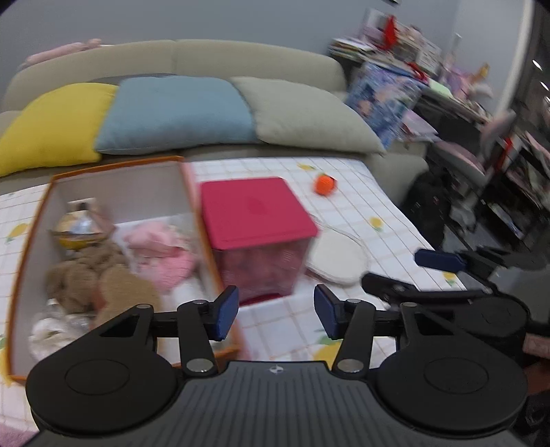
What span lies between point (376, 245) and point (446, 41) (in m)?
2.325

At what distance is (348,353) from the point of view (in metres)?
0.065

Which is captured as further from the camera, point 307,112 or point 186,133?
point 307,112

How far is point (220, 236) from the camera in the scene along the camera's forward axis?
247mm

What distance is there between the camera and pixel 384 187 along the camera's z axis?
0.935 m

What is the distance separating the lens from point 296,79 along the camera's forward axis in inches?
47.84

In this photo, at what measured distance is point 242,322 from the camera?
308mm

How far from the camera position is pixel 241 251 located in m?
0.256

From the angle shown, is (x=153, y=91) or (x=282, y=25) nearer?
(x=153, y=91)

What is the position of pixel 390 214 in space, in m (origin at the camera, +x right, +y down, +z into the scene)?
(0.268, -0.037, 0.561)

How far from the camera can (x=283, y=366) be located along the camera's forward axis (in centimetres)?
6.1

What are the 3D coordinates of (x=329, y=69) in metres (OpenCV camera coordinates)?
(0.310, -0.937, 1.260)

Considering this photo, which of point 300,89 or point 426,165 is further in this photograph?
point 426,165

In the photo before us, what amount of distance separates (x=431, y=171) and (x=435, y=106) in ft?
2.023

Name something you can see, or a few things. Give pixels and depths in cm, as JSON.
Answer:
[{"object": "red-lidded box", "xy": [254, 206], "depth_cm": 29.1}, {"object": "small orange ball", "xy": [325, 184], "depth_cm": 54.4}, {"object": "brown plush toy", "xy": [93, 272], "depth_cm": 23.2}, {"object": "foil bag", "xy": [81, 227], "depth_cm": 25.2}, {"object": "orange-rimmed open box", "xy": [119, 167], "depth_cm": 31.4}]

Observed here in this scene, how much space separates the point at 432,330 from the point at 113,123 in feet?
2.209

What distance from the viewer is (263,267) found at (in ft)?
0.950

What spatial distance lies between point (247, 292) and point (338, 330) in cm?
22.0
